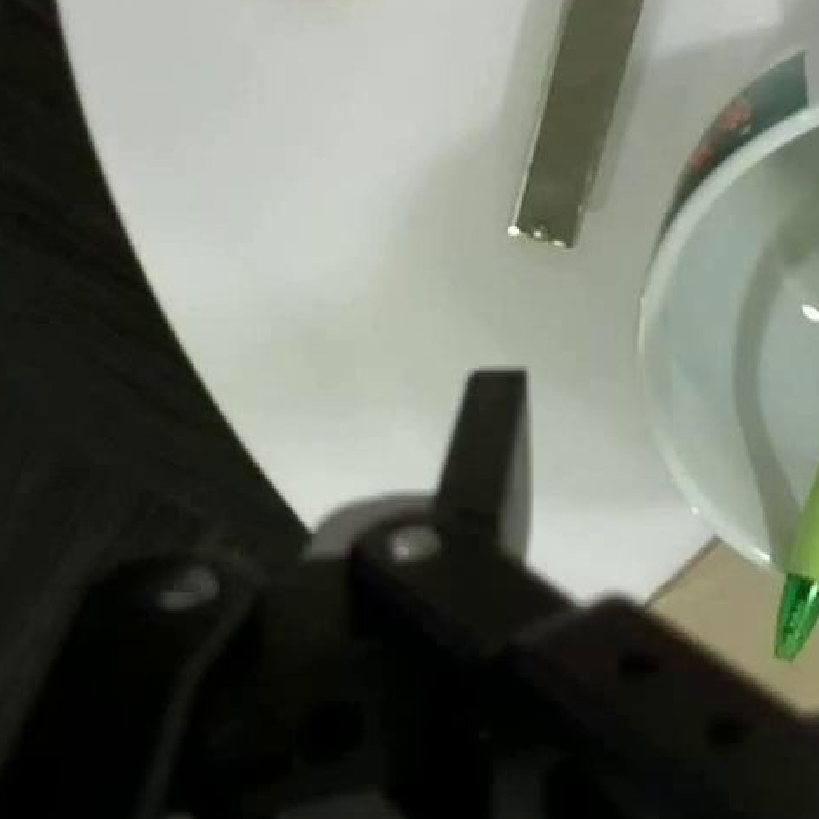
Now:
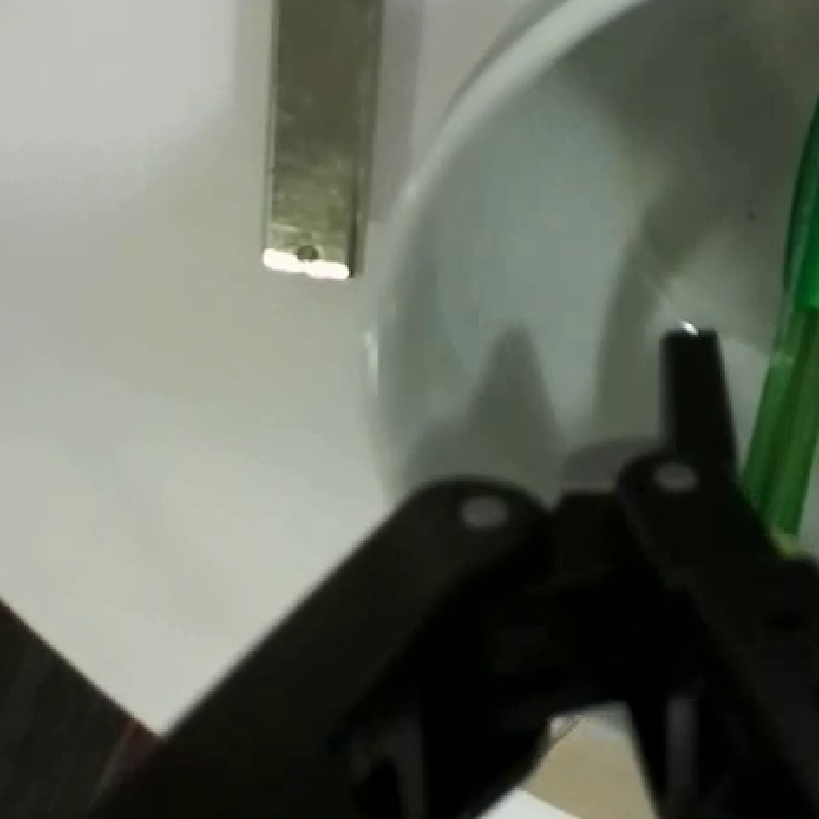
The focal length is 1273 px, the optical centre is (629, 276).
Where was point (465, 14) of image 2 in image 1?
[676, 74]
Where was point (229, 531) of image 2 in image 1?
[438, 423]
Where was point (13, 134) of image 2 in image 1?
[342, 123]
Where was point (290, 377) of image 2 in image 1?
[505, 314]
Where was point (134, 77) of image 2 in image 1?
[437, 94]
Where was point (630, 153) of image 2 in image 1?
[780, 184]
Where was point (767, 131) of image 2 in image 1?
out of view
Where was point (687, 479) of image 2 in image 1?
on the gripper
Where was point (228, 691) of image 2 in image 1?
on the gripper
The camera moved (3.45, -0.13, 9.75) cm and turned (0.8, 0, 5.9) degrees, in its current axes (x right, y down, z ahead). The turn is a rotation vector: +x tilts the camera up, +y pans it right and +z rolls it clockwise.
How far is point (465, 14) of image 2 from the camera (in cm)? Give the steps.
Match in image 1: (676, 74)
Lens distortion: small
Without the rotation = (676, 74) rotated by (-0.8, 0, -5.9) degrees = (656, 88)
Parallax in x = 656 - 465 = 191 px
Pixels from centre = 656 - 629 = 27 px
Depth = (focal length · move right - pixels from centre · move ahead) / parallax = (1273 · 3.45 - 27 · 9.75) / 191 = (4391.85 - 263.25) / 191 = 4128.6 / 191 = 21.6 cm
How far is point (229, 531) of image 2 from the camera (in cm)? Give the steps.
Match in image 1: (438, 423)
Lens distortion: small
Without the rotation = (438, 423) rotated by (-0.8, 0, -5.9) degrees = (455, 460)
Parallax in x = 455 - 229 = 226 px
Pixels from centre = 455 - 629 = -174 px
Depth = (focal length · move right - pixels from centre · move ahead) / parallax = (1273 · 3.45 - (-174) · 9.75) / 226 = (4391.85 - (-1696.5)) / 226 = 6088.35 / 226 = 26.9 cm
